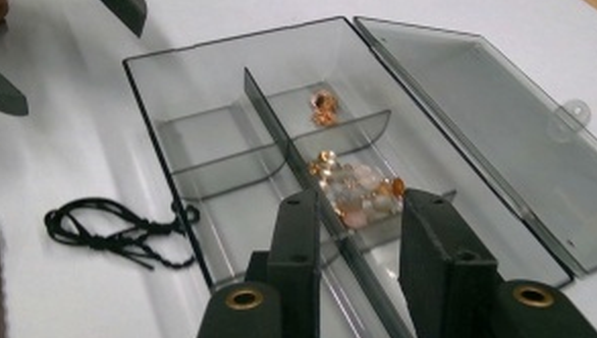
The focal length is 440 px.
Operator: How far off is pixel (485, 188) from whoever took this picture?
Robot: 0.186m
Operator: Which one's nearer, pixel (180, 5) or pixel (343, 265)?
Robot: pixel (343, 265)
Operator: Tell me how far into the scene pixel (365, 194) sits, measured from the camera.
Robot: 0.216m
Operator: Range to pixel (60, 241)?
Robot: 0.204m
Operator: how far apart pixel (308, 147) and pixel (60, 241)
Robot: 0.123m
Operator: Estimate how far from the lens pixel (115, 206) is.
Robot: 0.217m
